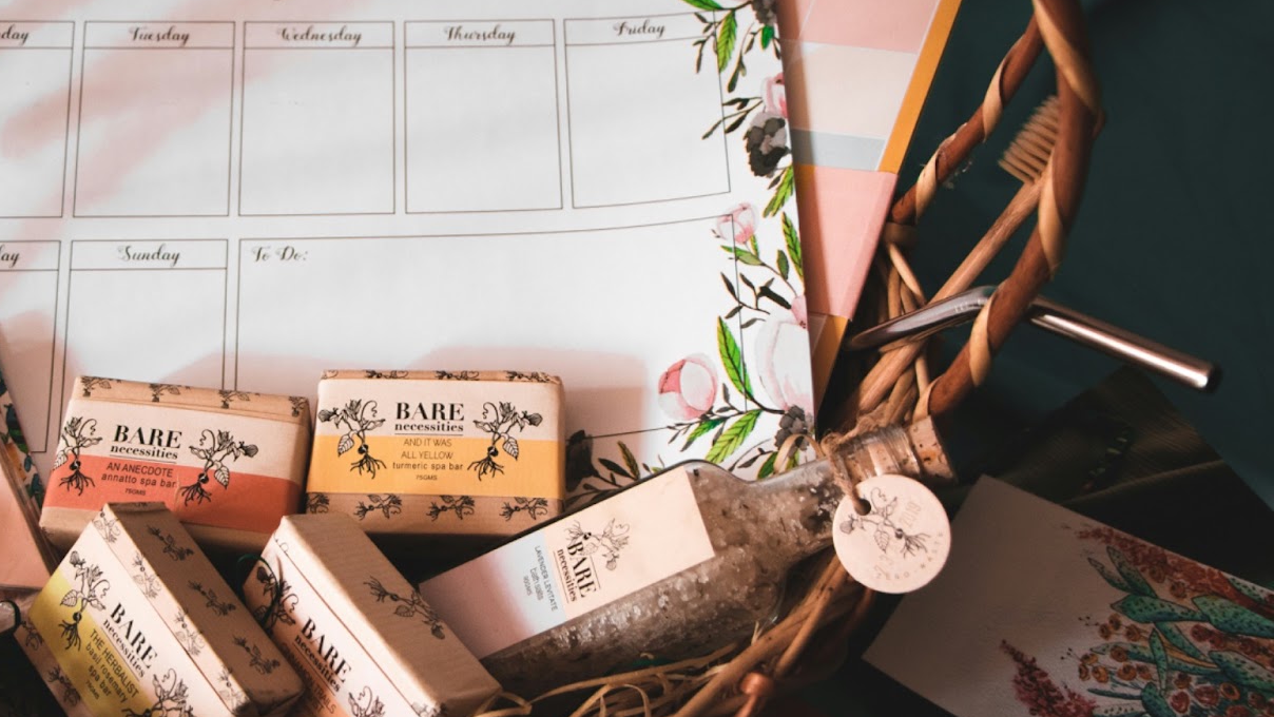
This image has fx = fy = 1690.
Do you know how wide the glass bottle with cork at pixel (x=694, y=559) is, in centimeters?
5.0 centimeters
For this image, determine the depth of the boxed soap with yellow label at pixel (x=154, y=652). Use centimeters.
45.3 centimeters
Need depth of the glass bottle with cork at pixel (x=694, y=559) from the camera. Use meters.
0.463 meters
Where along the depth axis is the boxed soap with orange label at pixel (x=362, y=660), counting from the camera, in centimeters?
45.0 centimeters
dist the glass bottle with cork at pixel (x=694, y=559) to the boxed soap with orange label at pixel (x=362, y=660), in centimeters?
9.5 centimeters
